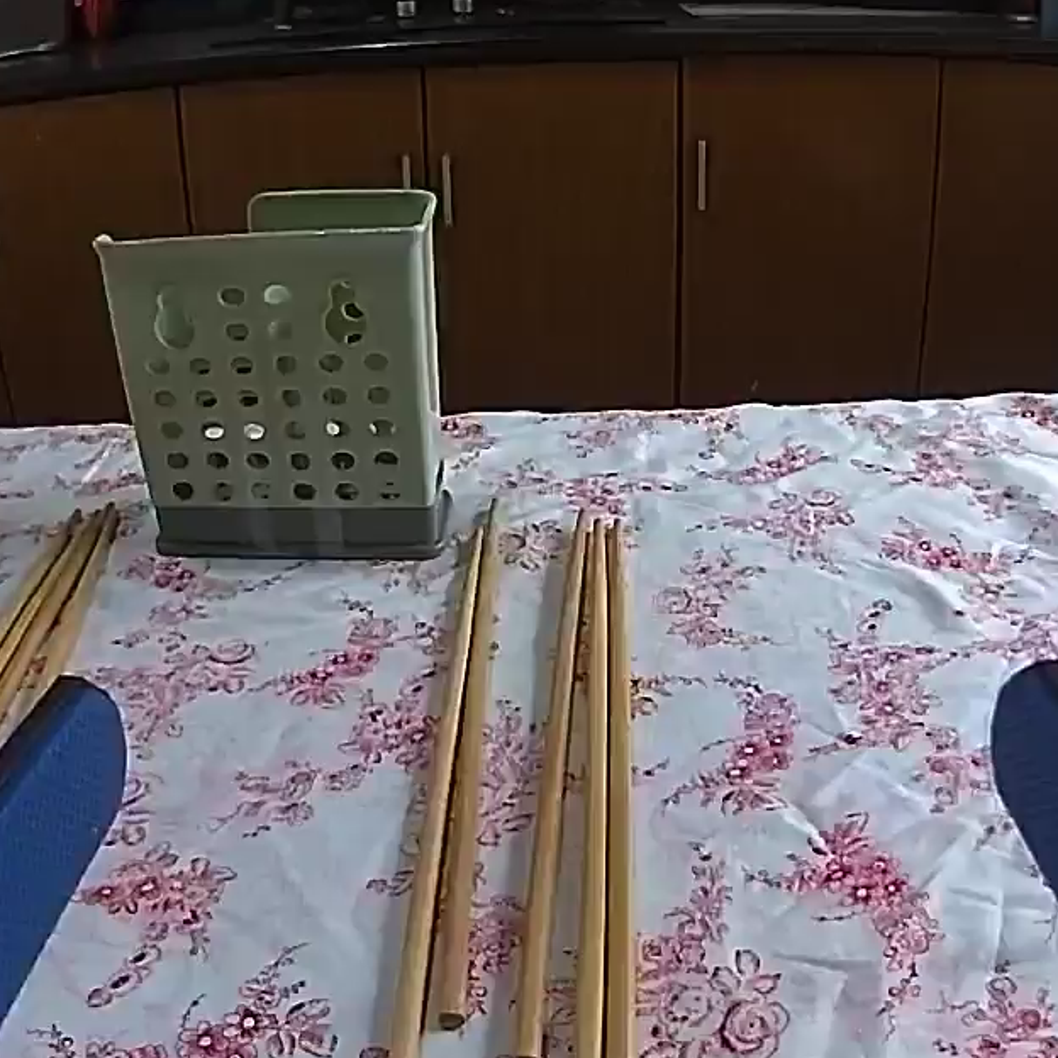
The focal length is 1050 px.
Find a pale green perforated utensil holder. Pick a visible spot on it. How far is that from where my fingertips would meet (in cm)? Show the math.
Where the fingertips would meet: at (569, 667), depth ≈ 12.9 cm
Pale green perforated utensil holder: at (277, 382), depth ≈ 40.1 cm
Forward = object depth − fingertip depth = 40.1 − 12.9 = 27.2 cm
Right of the fingertips ≈ -11.2 cm
Down from the fingertips ≈ -3.5 cm
Straight-line distance = √(forward² + right² + down²) = √(27.2² + (-11.2)² + (-3.5)²) = 29.6 cm
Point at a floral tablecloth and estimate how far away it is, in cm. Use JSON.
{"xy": [989, 636], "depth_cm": 37.1}
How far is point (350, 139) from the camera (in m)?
1.502
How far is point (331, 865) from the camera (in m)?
0.273
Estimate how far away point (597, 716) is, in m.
0.329
